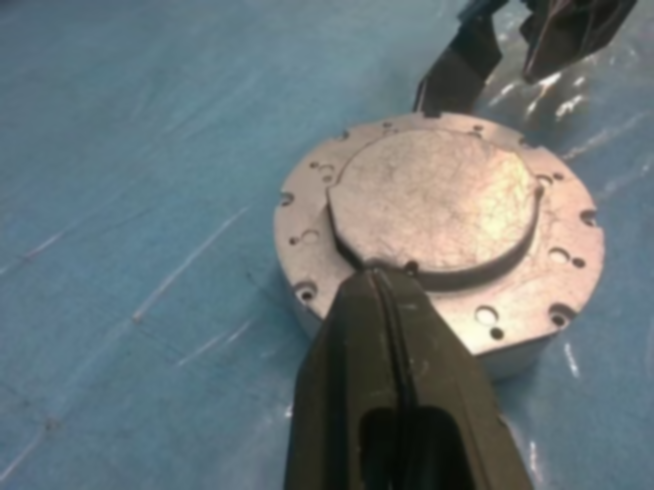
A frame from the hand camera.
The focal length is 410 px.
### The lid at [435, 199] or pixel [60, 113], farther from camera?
Pixel [60, 113]

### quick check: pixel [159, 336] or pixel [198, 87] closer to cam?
Pixel [159, 336]

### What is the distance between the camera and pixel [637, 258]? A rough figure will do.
Roughly 143mm

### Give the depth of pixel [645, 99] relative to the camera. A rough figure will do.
Roughly 201mm

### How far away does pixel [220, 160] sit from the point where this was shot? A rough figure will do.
Roughly 195mm

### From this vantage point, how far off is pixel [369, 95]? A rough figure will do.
Roughly 220mm

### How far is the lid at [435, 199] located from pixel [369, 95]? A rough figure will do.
Roughly 123mm

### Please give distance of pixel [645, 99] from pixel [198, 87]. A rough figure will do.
Roughly 245mm

